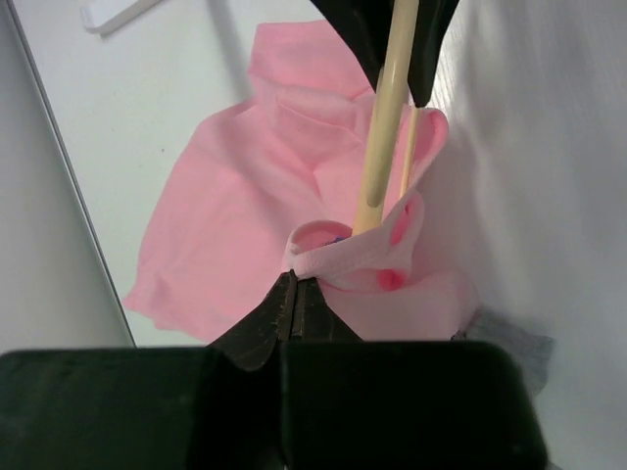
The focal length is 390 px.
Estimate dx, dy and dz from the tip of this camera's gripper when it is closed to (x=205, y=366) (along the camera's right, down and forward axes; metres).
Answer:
(-0.005, -0.005, -0.111)

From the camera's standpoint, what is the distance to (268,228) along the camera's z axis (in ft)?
1.383

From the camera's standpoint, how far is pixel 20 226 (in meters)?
0.559

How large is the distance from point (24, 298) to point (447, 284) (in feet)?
1.889

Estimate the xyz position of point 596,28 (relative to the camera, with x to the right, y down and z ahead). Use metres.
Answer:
(0.203, -0.150, 0.276)

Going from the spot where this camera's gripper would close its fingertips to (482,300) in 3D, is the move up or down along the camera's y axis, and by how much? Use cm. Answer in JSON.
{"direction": "down", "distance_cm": 4.1}

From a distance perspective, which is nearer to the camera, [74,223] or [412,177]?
[412,177]

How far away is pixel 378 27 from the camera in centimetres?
14.5

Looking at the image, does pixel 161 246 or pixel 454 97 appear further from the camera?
pixel 161 246

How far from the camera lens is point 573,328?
32.2 cm

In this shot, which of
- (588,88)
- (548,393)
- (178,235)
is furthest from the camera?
(178,235)

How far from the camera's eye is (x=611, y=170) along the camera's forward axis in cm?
28.9

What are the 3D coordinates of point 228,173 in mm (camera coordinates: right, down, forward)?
(-94, -65, 407)

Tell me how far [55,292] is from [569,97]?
68.5cm

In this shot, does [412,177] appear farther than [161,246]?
No

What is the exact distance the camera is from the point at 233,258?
0.465 m

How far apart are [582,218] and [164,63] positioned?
0.468 metres

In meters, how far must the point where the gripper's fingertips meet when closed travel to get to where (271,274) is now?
0.299

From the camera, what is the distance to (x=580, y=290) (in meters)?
0.314

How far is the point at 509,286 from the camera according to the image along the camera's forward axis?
1.107 ft

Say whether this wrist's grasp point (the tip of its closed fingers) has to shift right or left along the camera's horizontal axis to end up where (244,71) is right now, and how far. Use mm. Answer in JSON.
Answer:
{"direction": "left", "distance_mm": 72}

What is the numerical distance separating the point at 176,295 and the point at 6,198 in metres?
0.294

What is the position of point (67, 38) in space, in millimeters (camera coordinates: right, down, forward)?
(-347, -273, 527)

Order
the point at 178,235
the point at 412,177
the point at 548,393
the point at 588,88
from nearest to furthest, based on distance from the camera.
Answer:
the point at 412,177 → the point at 588,88 → the point at 548,393 → the point at 178,235

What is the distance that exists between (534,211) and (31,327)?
65.0 cm

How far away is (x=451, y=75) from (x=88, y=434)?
0.357 m

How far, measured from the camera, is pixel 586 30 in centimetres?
27.9
